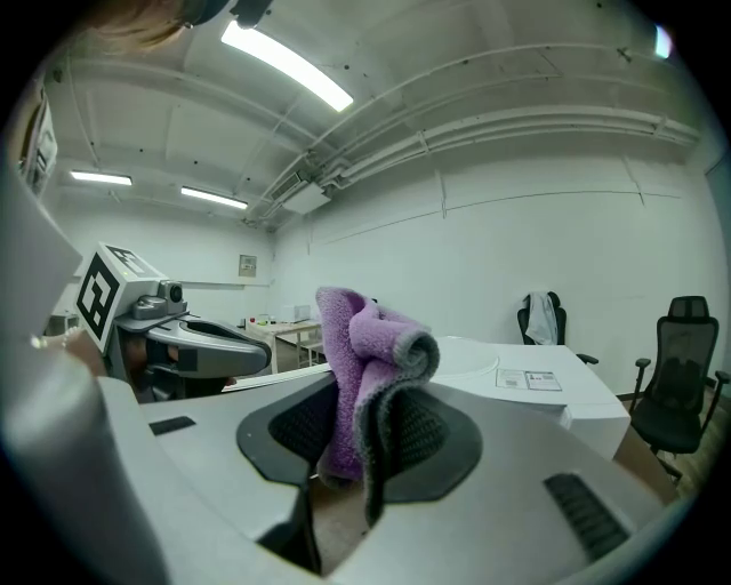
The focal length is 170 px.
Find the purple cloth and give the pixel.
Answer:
(371, 367)

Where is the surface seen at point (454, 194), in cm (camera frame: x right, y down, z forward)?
(104.1, -113.7, 175.7)

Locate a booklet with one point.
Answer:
[524, 384]

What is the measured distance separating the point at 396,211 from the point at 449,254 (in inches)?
37.05

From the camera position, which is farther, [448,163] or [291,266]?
[291,266]

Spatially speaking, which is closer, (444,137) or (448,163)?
(444,137)

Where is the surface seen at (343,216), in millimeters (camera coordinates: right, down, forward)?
(-388, -1295, 2849)

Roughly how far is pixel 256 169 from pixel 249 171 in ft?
0.496

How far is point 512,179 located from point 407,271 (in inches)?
64.05

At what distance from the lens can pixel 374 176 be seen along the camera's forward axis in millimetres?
2490

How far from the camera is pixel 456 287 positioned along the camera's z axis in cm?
176.3

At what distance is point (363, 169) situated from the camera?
200.0cm

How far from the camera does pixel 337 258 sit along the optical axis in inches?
113.32

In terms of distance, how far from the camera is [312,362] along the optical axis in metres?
2.643

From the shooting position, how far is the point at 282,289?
4.033 meters

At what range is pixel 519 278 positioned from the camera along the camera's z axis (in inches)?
53.37

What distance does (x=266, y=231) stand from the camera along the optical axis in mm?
4303

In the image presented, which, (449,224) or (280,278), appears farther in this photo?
(280,278)

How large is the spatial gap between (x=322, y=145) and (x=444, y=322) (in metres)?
2.862
